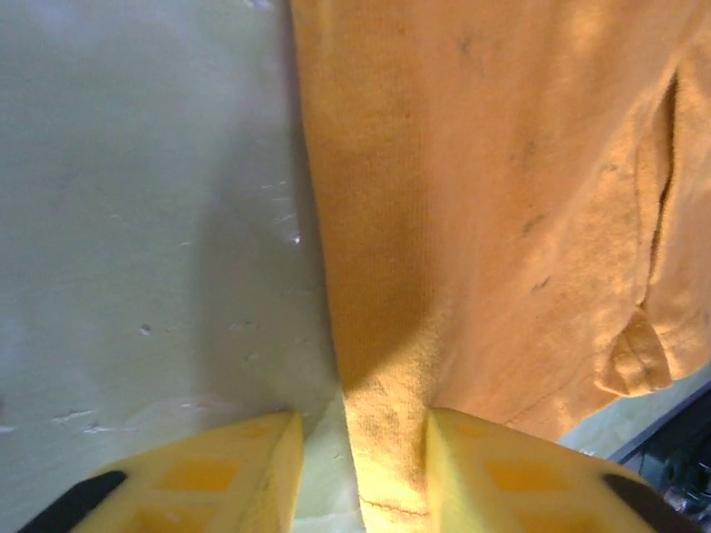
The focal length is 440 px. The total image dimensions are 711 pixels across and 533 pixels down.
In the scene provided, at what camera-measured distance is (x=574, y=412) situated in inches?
5.38

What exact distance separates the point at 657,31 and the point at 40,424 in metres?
0.145

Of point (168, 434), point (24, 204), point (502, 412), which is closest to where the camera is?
point (24, 204)

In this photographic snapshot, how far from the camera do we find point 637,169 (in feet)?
0.382

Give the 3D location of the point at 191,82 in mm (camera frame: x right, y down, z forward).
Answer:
(-23, -26, 61)

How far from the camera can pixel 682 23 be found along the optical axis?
10.5 cm

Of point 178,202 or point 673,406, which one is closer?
point 178,202

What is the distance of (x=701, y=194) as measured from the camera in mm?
140

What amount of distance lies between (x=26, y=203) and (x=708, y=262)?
195mm

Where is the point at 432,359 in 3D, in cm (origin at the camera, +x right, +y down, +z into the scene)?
(1.6, 1.9, 8.9)

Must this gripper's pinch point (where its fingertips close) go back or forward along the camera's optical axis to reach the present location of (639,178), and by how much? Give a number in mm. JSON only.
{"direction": "forward", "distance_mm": 24}

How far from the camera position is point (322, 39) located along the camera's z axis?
0.215ft

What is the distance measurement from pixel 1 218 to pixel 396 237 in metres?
0.057

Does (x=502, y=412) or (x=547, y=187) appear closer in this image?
(x=547, y=187)

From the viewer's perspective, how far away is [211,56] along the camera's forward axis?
61 mm

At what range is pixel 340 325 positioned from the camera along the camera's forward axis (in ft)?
0.278

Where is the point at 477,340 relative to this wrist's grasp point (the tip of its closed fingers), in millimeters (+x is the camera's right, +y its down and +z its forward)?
(27, -12, 7)

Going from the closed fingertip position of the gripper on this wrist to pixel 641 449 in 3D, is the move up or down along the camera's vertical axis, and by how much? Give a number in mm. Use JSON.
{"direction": "down", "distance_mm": 58}

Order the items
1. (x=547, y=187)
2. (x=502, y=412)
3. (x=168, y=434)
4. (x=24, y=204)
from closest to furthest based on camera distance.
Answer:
(x=24, y=204)
(x=168, y=434)
(x=547, y=187)
(x=502, y=412)

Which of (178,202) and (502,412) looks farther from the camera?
(502,412)

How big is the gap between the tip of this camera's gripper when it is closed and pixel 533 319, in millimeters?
52

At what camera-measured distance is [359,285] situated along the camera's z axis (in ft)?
0.267

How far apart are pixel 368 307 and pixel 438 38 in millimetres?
48

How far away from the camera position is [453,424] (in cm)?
8.0

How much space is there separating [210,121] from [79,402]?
0.047 metres

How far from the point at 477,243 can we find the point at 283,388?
0.162 feet

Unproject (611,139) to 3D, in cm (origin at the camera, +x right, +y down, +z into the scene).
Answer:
(6.2, -3.1, 10.4)
